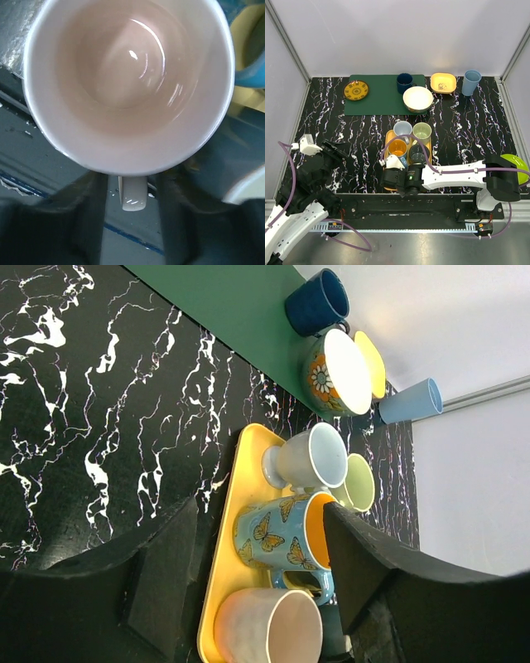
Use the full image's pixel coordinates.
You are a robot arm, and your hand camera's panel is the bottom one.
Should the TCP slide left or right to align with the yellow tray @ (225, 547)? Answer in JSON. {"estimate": "left"}
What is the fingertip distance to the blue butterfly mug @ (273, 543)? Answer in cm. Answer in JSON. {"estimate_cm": 20.8}
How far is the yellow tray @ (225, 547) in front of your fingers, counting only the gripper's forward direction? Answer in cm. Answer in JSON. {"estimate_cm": 9.6}
